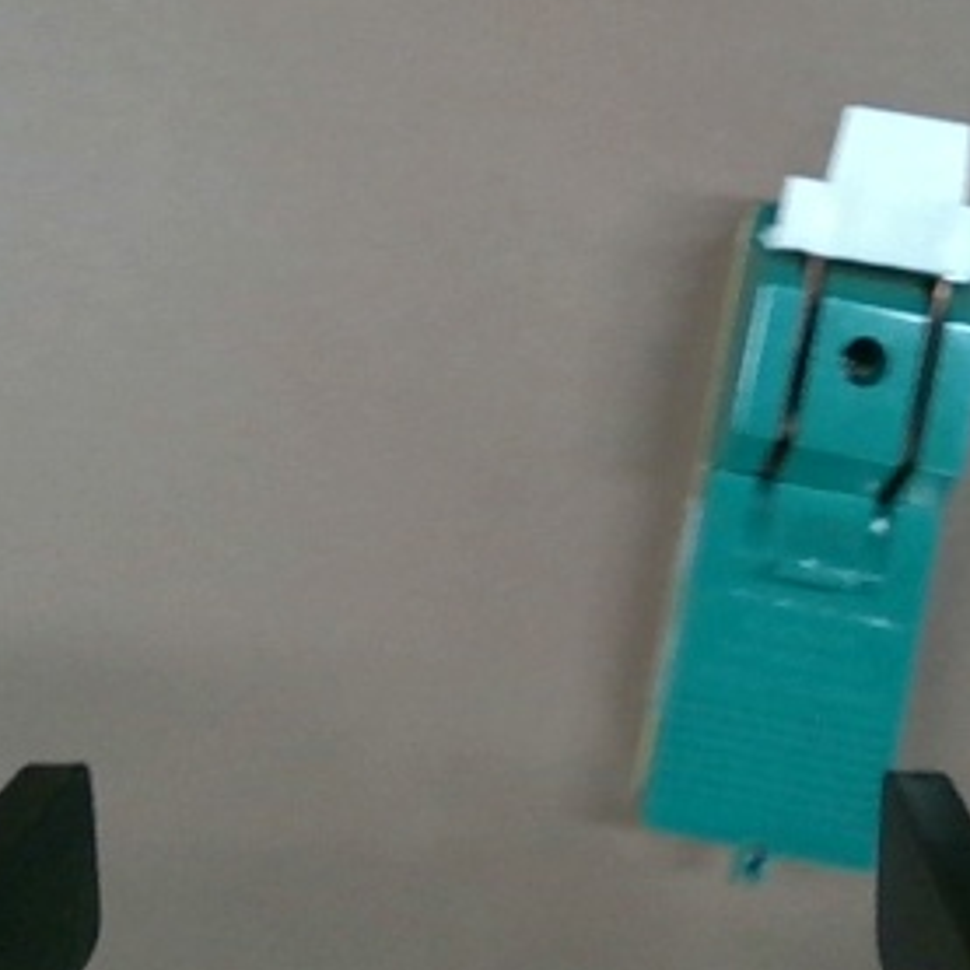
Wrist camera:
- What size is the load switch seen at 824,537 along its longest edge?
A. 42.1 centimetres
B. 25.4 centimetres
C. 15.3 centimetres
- C.
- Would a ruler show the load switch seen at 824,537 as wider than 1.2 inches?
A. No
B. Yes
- B.
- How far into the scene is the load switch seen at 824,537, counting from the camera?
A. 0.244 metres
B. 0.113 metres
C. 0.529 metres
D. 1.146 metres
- A.
